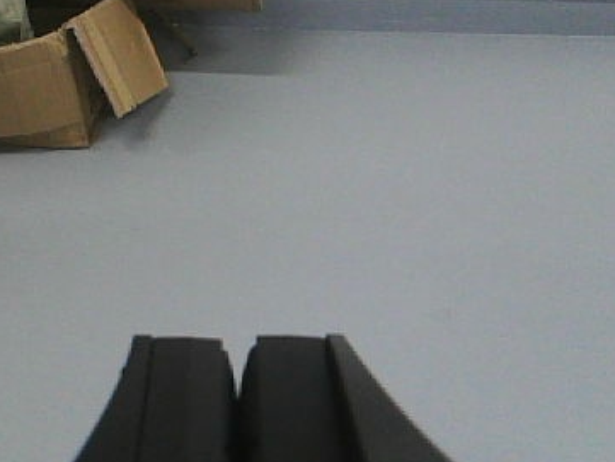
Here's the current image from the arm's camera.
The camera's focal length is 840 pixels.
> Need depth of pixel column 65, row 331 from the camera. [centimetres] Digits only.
132.0
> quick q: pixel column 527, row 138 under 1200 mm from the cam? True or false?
False.
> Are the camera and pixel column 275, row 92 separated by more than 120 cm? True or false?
True.
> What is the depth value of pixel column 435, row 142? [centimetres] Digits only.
175.6
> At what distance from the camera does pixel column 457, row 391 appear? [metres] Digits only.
1.272
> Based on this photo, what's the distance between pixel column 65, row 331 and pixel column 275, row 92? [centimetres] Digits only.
80.0
